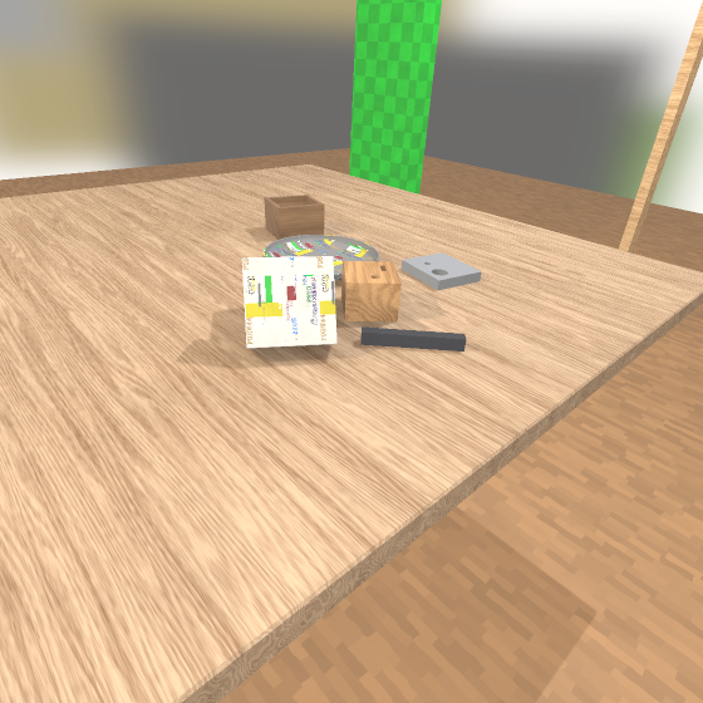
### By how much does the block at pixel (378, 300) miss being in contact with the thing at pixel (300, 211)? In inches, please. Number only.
9

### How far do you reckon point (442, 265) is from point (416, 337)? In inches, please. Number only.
9

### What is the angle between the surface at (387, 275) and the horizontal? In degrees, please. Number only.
3

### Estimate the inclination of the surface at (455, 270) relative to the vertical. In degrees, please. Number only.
88

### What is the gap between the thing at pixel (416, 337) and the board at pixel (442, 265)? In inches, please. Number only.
6

